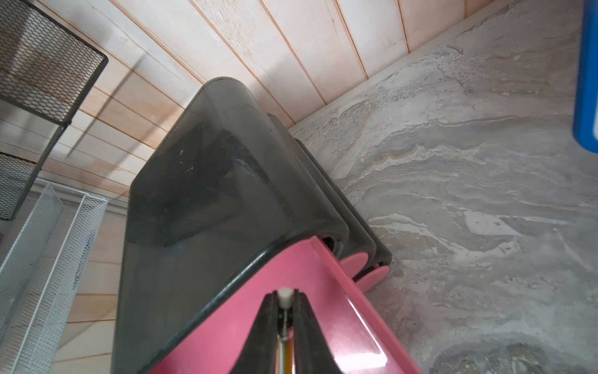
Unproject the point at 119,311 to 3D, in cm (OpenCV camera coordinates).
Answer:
(-13.5, 9.5, 16.7)

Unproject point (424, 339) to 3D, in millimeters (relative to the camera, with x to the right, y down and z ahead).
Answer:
(127, 132, 191)

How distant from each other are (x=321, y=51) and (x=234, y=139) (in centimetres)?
24.6

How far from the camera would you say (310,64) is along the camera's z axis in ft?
1.098

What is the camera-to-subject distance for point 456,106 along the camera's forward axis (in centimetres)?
24.2

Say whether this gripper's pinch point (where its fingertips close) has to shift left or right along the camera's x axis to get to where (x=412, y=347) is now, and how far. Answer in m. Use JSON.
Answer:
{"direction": "right", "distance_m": 0.116}

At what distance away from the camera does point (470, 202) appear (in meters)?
0.205

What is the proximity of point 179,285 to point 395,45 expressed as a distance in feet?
1.274

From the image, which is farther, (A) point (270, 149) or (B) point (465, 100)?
(B) point (465, 100)

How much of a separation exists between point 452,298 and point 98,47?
516mm

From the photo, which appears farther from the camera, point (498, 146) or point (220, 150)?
point (498, 146)

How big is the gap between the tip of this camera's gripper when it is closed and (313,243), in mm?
29

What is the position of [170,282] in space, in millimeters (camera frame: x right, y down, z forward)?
(-78, 61, 140)

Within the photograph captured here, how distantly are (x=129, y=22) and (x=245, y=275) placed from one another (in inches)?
13.87

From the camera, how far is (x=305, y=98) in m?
0.381

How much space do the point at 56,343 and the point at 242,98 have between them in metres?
0.571

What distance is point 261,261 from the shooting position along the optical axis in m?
0.103

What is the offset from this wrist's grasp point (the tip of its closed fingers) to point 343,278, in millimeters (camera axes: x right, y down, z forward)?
(27, -8, 7)

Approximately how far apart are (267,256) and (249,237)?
0.61 inches

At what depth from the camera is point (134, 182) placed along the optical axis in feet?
0.813

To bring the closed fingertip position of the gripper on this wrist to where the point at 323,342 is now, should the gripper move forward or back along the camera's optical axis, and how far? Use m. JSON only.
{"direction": "back", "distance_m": 0.028}

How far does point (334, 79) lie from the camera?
1.165 feet

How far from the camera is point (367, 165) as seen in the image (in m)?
0.283

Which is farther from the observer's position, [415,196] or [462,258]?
[415,196]

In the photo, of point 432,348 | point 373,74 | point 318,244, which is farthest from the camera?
point 373,74

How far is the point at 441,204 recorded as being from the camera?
0.717 feet

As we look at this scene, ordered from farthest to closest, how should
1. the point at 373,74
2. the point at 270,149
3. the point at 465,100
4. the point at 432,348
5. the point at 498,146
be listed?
the point at 373,74 → the point at 465,100 → the point at 498,146 → the point at 432,348 → the point at 270,149
